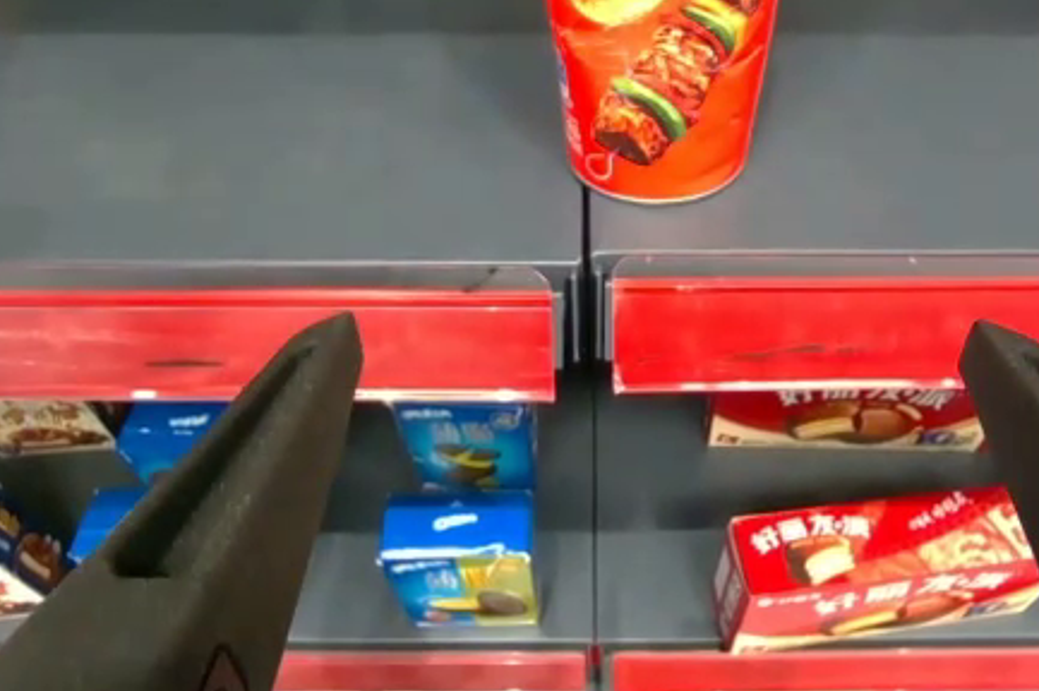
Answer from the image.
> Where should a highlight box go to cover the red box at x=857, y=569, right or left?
right
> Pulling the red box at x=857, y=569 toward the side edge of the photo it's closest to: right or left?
right
